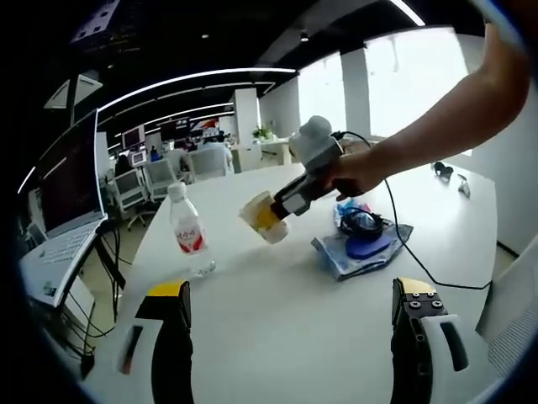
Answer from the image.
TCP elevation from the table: 13.7 centimetres
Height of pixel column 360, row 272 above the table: 0.0 centimetres
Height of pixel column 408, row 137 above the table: 22.8 centimetres
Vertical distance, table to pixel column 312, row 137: 21.9 centimetres
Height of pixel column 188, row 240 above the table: 8.8 centimetres
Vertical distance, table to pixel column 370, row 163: 18.5 centimetres
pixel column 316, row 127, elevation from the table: 23.5 centimetres
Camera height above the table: 23.5 centimetres
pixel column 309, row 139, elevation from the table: 21.6 centimetres
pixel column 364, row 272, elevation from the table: 0.0 centimetres
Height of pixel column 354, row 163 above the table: 18.3 centimetres
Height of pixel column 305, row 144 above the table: 21.0 centimetres
